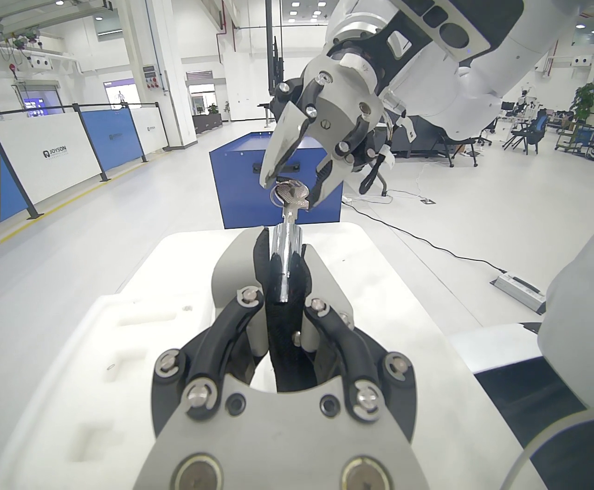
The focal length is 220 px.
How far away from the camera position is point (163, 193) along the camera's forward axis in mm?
2854

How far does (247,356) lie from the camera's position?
8.5cm

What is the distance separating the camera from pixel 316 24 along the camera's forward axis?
5.125 m

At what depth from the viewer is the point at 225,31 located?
5.707 metres

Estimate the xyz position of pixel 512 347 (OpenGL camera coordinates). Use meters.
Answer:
(0.637, -0.275, -0.571)

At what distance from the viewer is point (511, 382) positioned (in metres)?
0.524

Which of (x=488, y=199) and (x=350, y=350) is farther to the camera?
(x=488, y=199)

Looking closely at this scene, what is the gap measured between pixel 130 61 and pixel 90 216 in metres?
4.575

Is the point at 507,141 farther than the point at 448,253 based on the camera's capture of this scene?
Yes

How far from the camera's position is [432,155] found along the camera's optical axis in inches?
162.37

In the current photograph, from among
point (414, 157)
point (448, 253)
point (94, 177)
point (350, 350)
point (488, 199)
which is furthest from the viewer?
point (414, 157)

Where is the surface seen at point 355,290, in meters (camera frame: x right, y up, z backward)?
(0.141, -0.083, -0.441)

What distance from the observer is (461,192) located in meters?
2.558

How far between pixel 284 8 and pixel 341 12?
7.354 meters

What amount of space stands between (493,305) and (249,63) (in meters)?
7.804

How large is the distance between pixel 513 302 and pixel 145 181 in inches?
171.18

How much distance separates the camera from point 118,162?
3948 mm

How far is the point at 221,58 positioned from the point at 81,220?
6316mm

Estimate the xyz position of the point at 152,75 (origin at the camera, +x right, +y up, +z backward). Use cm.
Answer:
(-301.1, 395.6, -480.3)

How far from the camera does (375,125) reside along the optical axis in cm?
17.9

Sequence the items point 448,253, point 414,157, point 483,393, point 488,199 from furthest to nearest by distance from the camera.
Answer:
point 414,157
point 488,199
point 448,253
point 483,393

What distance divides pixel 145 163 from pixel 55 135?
194.3 cm

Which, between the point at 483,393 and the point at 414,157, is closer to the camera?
the point at 483,393
